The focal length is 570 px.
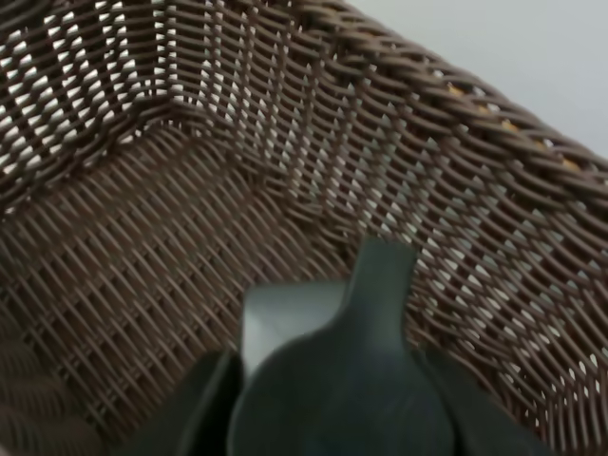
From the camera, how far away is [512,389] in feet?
0.860

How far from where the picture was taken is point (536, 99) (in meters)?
0.357

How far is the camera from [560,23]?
0.346m

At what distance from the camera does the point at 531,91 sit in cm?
35.8

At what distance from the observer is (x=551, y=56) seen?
0.350 m

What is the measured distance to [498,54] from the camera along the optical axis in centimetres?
36.5

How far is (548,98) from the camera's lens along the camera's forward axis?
1.161 feet
